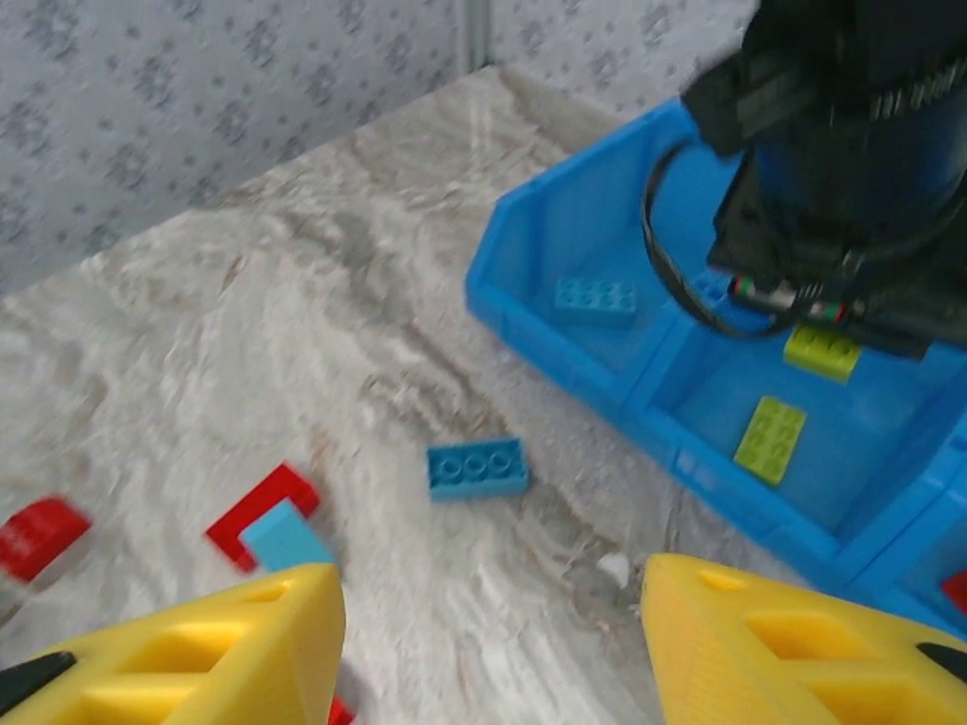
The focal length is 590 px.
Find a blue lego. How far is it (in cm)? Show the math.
Position in the image: (469, 468)
Edges: (429, 474), (526, 465)
Span in pixels = √((526 - 429)² + (474 - 465)²) = 97 px
Physical span ≈ 6.3 cm
Depth = focal length × physical span / span in pixels = 590 × 6.3 / 97 = 38.3 cm
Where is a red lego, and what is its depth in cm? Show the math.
Position in the image: (41, 529)
Edges: (17, 513), (57, 556)
Span in pixels = √((57 - 17)² + (556 - 513)²) = 59 px
Physical span ≈ 3.6 cm
Depth = focal length × physical span / span in pixels = 590 × 3.6 / 59 = 36.0 cm
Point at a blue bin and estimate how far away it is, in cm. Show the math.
Position in the image: (676, 385)
Edges: (539, 176), (919, 513)
Span in pixels = √((919 - 539)² + (513 - 176)²) = 508 px
Physical span ≈ 30.4 cm
Depth = focal length × physical span / span in pixels = 590 × 30.4 / 508 = 35.3 cm
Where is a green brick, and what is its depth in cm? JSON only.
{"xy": [766, 446], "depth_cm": 40.0}
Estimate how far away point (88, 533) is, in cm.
38.0
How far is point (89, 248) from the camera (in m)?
0.60
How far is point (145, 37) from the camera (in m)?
0.53
